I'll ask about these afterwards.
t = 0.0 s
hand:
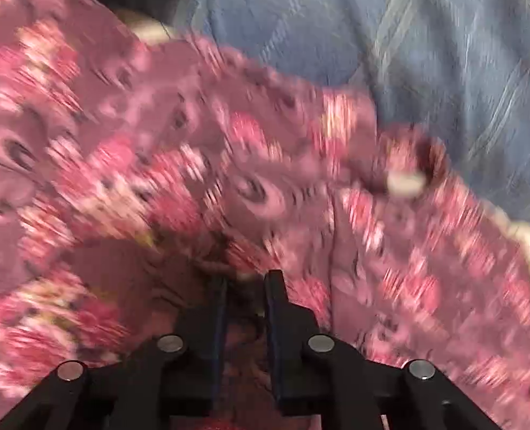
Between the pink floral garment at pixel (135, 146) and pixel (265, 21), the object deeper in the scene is pixel (265, 21).
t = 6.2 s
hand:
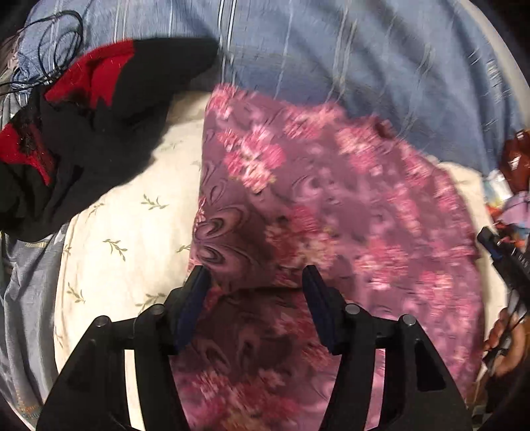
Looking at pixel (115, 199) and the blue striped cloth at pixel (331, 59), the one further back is the blue striped cloth at pixel (331, 59).
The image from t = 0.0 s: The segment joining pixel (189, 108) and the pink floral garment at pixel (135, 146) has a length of 3.9 centimetres.
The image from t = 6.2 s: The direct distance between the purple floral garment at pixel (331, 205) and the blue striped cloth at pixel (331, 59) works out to 18.3 centimetres.
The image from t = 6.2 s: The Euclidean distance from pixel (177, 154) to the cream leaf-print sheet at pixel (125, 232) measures 9.0 centimetres.
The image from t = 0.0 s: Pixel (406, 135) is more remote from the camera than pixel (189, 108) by 8.5 centimetres.
